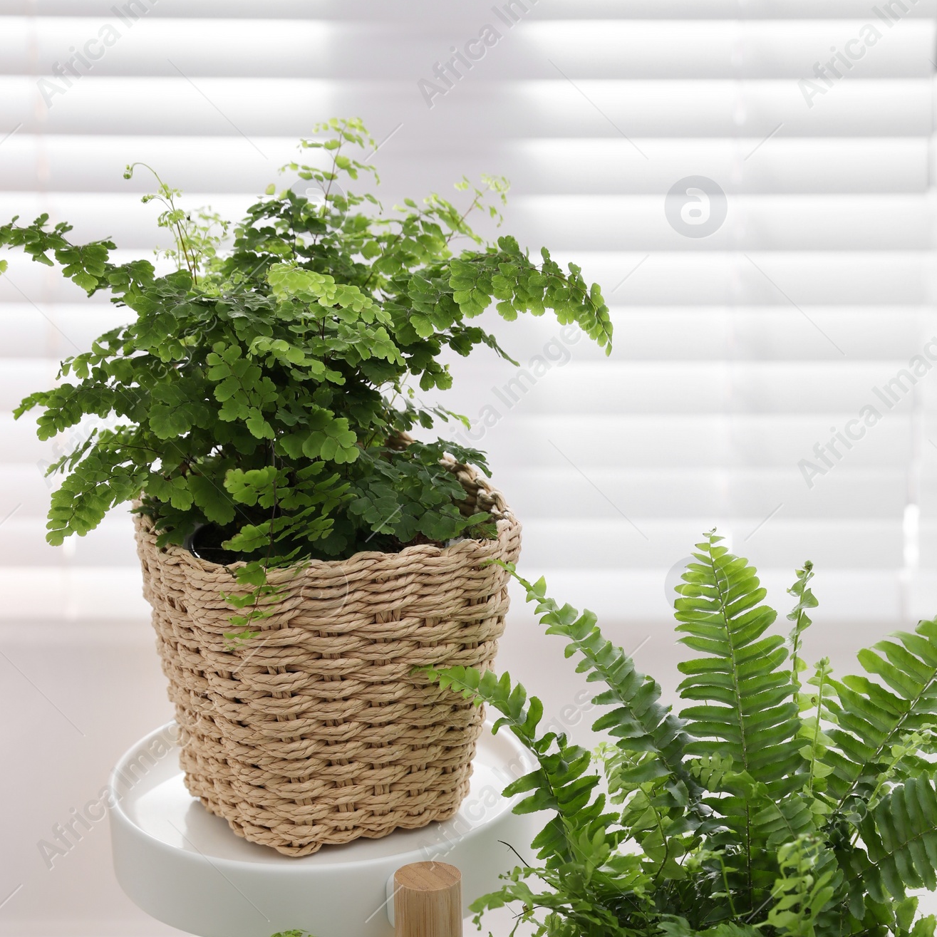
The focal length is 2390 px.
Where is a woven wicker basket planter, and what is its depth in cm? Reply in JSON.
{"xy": [330, 685], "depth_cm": 109.3}
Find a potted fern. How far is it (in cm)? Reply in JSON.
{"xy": [301, 479], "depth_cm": 109.0}
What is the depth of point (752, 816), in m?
1.016
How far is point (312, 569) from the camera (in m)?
1.062
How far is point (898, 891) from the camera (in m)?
1.006
